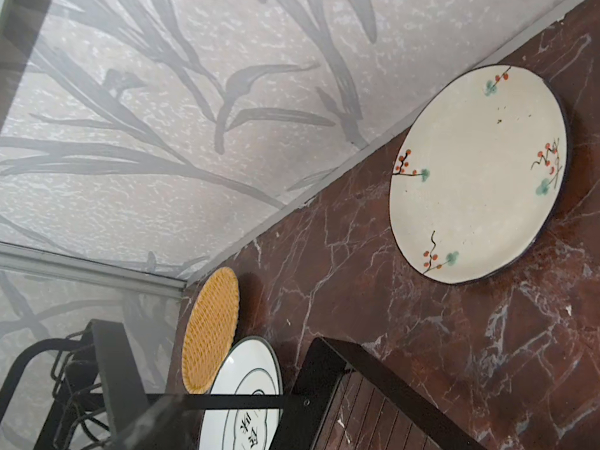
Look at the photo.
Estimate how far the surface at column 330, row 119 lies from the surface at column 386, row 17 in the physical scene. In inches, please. 6
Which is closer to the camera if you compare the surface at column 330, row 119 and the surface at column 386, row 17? surface at column 386, row 17
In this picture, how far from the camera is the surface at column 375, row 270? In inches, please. 19
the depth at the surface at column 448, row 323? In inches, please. 15
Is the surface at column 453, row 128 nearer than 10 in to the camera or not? no
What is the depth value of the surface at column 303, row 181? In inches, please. 27
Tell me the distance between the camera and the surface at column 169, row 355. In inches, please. 39
